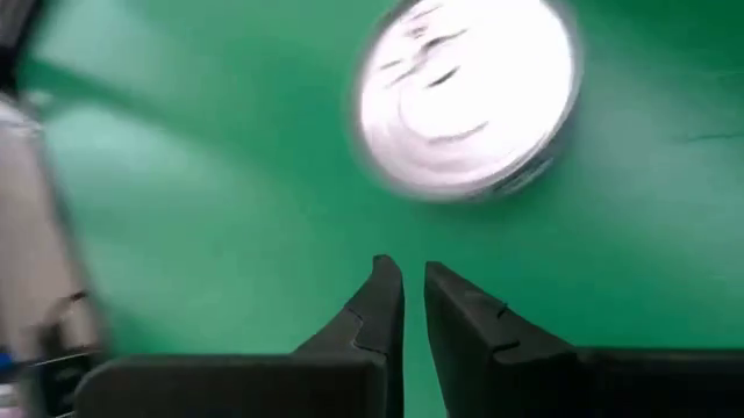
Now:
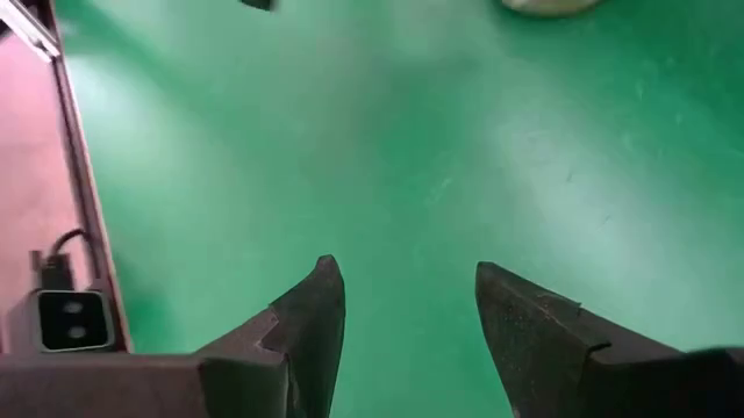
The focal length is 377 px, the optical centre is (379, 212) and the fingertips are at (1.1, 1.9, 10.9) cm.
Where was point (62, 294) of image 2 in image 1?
[61, 361]
